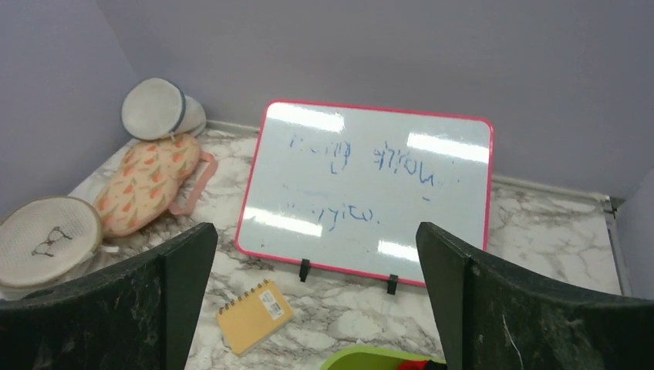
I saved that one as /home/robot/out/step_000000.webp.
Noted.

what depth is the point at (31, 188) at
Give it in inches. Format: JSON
{"estimate_in": 28.6}
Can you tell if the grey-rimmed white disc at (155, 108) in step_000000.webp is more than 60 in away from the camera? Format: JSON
{"estimate": false}
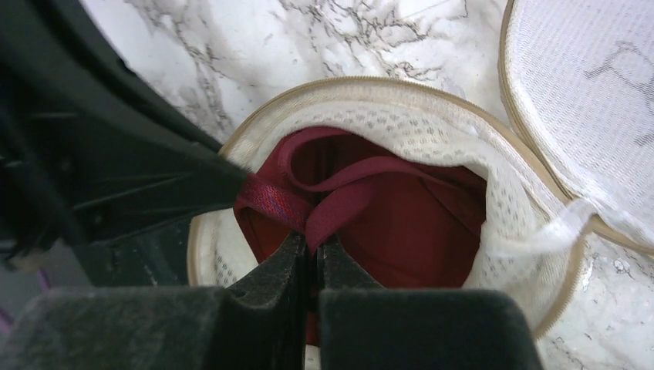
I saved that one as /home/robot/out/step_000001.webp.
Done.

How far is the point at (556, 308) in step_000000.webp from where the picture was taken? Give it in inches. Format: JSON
{"estimate_in": 2.3}
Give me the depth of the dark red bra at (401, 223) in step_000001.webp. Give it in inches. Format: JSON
{"estimate_in": 6.2}
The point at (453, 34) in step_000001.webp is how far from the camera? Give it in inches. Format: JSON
{"estimate_in": 8.4}
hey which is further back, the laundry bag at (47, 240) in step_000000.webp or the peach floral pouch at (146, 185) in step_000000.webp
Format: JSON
{"estimate": "peach floral pouch"}
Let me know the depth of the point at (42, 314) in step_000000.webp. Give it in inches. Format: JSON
{"estimate_in": 2.3}
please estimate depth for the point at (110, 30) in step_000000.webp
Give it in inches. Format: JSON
{"estimate_in": 32.2}
